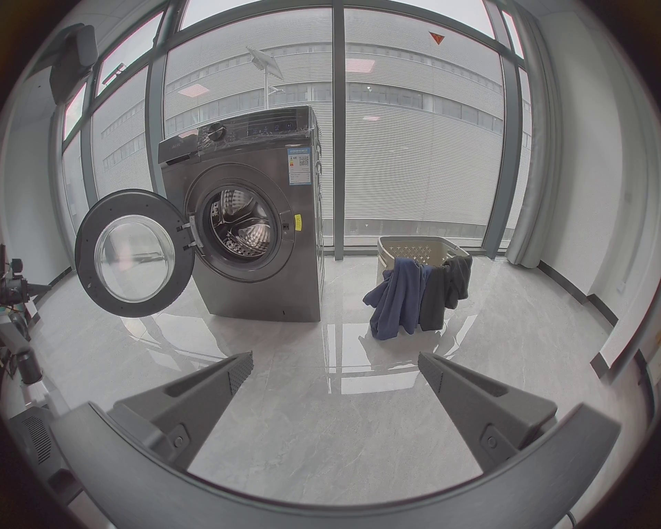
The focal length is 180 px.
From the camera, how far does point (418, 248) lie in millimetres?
860

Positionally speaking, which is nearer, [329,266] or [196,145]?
[196,145]

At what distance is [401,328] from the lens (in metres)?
0.771

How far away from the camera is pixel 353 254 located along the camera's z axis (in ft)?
4.718

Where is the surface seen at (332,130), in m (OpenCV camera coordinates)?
(0.011, -0.896, 1.017)

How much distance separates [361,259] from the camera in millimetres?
1390

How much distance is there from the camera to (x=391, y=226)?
1417 millimetres

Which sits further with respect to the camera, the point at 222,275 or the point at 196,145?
the point at 222,275

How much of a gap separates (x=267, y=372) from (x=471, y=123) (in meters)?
2.117

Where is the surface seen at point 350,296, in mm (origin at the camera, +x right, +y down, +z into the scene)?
(113, 181, 1002)

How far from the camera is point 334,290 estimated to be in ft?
3.453

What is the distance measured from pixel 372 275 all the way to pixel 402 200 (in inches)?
25.95

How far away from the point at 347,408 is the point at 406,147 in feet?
5.110

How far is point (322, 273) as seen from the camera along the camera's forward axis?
3.027 ft

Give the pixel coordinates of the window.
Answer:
[419,137]

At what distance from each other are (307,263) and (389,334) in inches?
17.26

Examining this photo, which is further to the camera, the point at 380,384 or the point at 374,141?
the point at 374,141

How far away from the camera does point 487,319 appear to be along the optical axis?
76.2cm
